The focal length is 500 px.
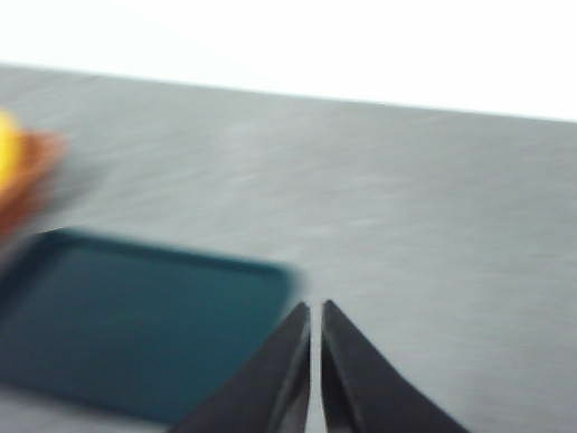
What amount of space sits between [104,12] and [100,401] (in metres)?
0.59

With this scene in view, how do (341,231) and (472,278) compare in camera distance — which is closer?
(472,278)

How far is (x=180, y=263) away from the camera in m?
0.48

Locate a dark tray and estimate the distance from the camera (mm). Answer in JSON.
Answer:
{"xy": [126, 322], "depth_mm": 432}

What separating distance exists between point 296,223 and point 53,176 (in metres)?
0.30

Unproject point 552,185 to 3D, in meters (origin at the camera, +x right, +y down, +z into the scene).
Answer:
(0.302, -0.036, 0.564)

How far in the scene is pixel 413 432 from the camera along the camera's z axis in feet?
0.23

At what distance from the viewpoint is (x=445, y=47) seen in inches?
25.62

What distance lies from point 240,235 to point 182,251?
5.9 centimetres

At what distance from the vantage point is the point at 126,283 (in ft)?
1.53

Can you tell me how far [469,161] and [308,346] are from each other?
54.9 centimetres

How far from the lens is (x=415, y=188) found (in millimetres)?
565

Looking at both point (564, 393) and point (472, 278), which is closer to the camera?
point (564, 393)

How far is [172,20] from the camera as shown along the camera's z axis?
73.2 centimetres

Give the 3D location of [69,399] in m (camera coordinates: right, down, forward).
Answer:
(-0.157, 0.132, 0.380)

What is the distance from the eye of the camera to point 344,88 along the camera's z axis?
725 millimetres

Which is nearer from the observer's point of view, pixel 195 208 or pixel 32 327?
pixel 32 327

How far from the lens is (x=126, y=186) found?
58.3cm
